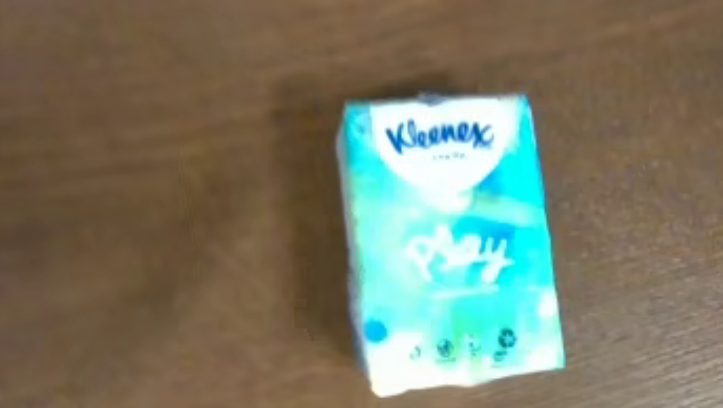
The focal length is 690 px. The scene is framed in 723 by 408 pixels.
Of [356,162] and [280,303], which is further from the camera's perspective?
[280,303]

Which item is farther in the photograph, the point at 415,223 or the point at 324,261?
the point at 324,261

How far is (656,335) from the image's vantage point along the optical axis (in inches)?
7.86

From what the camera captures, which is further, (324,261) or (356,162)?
(324,261)

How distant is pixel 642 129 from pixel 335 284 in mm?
110

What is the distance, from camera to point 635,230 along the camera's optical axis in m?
0.206

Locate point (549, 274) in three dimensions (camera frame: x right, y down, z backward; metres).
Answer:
(0.050, 0.019, -0.175)

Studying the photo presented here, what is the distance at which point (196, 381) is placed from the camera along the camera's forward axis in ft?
0.639

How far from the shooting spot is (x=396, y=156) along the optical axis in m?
0.179

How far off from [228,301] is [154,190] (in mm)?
39

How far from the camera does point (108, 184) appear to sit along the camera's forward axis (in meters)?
0.205

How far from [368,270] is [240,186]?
0.054 metres

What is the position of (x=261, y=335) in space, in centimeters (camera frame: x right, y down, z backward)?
(-2.7, 3.7, -19.8)

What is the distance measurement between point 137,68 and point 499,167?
111 mm

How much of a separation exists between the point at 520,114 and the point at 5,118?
0.145 metres

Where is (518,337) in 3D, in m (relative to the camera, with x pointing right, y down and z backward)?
(0.041, 0.034, -0.171)

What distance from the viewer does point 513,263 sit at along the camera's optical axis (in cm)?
17.5

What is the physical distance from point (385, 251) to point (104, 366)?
0.280ft

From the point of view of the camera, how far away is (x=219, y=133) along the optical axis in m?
0.209

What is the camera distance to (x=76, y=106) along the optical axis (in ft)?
0.686

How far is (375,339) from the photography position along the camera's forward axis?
0.170 m
